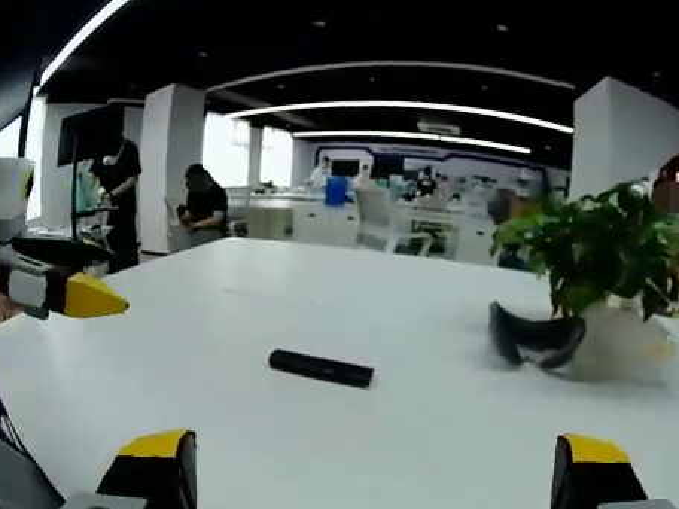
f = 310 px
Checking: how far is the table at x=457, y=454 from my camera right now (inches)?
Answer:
about 10.1 in
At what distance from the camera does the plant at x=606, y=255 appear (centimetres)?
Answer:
about 34.5 cm
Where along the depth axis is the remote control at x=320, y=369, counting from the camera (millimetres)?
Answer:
about 403 mm
